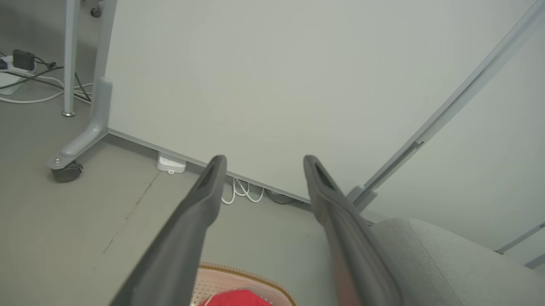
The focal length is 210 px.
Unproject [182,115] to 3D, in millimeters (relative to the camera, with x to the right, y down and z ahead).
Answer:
(-276, -96, 647)

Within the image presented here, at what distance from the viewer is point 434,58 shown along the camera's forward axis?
0.585 meters

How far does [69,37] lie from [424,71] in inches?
42.37

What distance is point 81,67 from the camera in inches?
38.80

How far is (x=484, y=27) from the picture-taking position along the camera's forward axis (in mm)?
543

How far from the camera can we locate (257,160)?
0.752m

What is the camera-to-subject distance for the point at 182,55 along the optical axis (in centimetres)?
55.5

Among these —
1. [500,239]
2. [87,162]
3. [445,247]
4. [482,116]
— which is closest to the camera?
[445,247]

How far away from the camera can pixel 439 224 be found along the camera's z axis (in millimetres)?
1013

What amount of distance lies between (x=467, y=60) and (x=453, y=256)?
0.553 metres

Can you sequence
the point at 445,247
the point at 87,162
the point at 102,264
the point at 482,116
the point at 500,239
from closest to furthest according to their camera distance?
1. the point at 102,264
2. the point at 445,247
3. the point at 87,162
4. the point at 482,116
5. the point at 500,239

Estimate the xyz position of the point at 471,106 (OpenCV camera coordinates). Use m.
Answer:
(0.677, -0.133, 0.676)

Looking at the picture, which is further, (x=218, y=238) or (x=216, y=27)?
(x=218, y=238)

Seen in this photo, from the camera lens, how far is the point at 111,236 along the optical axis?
499 millimetres

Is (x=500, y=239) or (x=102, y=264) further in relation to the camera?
(x=500, y=239)

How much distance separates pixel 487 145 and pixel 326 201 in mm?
1064

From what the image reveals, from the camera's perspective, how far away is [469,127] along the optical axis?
71.8cm

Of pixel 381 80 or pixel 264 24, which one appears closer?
pixel 264 24

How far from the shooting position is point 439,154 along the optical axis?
0.780 m

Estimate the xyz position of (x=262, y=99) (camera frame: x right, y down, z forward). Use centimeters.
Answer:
(-2.6, -14.2, 63.1)

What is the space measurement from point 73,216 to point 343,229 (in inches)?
26.67

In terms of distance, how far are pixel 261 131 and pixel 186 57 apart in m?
0.302

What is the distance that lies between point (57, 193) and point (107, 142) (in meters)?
0.245
